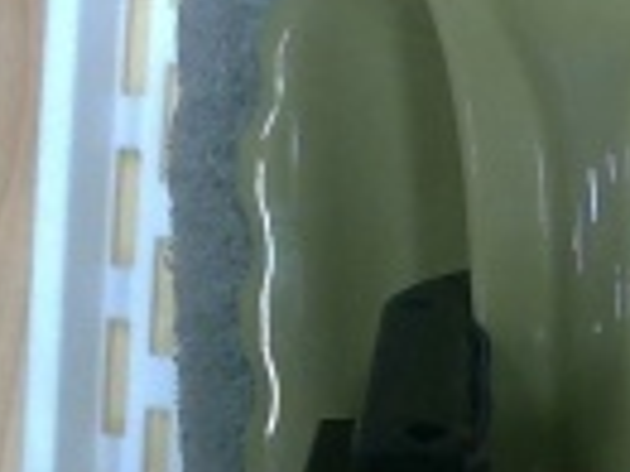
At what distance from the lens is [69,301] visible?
0.660 feet

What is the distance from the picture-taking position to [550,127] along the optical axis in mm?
94

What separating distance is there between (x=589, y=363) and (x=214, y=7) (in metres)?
0.061

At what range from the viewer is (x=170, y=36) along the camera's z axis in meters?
0.207

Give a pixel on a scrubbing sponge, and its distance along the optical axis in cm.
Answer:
(521, 118), 9.5 cm

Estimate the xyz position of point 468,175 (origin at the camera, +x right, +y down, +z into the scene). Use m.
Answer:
(0.014, -0.005, 0.095)

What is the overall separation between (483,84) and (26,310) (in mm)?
150

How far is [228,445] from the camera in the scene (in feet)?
0.451

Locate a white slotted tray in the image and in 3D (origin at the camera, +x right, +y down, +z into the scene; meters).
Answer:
(93,238), at (-0.040, 0.001, 0.205)

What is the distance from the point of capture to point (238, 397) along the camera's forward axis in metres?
0.134

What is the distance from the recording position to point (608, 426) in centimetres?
9.1

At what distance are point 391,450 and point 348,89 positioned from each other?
0.156 ft

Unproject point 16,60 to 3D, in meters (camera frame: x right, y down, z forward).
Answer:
(-0.058, -0.034, 0.223)

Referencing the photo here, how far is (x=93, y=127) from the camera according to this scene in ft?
0.675

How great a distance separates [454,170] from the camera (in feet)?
0.344
